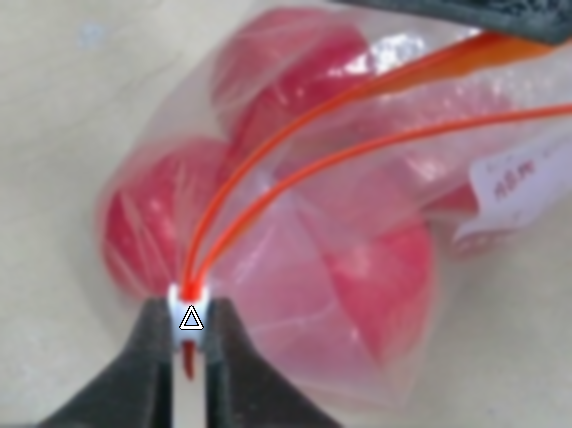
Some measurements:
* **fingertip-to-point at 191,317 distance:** 2.0 cm
